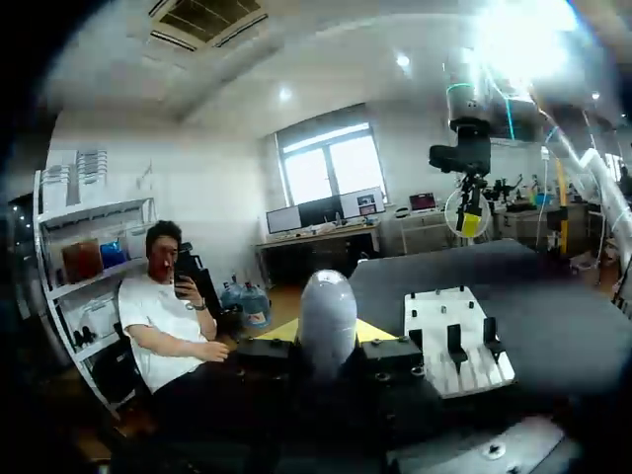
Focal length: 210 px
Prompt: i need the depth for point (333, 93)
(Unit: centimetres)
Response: 227.1 cm

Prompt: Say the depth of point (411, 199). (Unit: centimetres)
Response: 259.5 cm

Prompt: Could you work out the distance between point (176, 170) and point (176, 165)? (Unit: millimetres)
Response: 63 mm

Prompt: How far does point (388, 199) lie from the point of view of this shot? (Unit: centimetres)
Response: 282.0 cm

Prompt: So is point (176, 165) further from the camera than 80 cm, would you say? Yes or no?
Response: Yes

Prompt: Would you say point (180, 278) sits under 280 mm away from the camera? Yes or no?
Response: No

